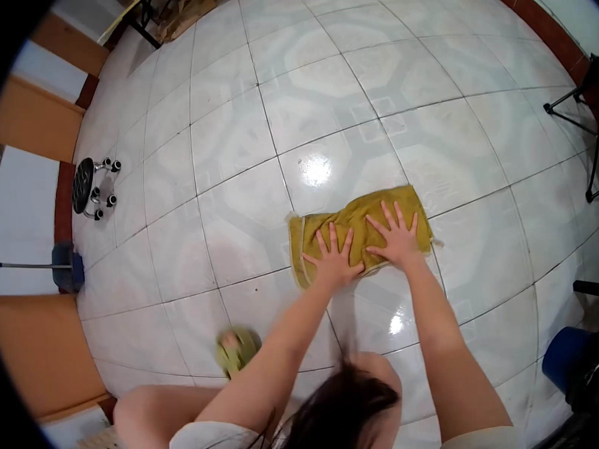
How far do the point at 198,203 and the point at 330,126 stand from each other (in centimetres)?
47.0

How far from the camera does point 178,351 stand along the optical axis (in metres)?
0.70

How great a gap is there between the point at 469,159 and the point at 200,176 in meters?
0.82

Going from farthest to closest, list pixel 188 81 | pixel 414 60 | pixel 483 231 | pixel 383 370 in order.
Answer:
pixel 188 81, pixel 414 60, pixel 483 231, pixel 383 370

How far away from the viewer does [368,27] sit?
585mm

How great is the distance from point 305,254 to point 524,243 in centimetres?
62.3

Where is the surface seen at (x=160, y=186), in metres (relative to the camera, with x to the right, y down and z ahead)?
(-0.539, -0.141, 0.765)

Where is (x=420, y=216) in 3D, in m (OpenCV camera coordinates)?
(0.286, -0.020, 0.497)

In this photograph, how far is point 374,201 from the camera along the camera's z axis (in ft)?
1.75

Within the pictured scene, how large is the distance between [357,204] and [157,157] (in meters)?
0.80

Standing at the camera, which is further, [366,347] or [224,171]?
[224,171]

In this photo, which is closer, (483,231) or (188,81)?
(483,231)

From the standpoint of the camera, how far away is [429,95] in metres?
0.53

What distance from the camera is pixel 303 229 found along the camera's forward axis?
574 millimetres

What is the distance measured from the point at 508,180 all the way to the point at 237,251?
2.647 ft

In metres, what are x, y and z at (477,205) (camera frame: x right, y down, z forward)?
(0.462, -0.050, 0.471)

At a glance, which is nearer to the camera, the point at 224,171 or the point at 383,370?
the point at 383,370

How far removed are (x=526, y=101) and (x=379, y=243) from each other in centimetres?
75.4

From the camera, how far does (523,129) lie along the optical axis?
1.369 ft

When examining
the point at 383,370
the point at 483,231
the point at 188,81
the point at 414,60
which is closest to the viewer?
the point at 383,370

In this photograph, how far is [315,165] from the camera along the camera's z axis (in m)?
0.59

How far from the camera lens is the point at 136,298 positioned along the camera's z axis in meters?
0.80

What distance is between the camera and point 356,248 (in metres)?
0.53
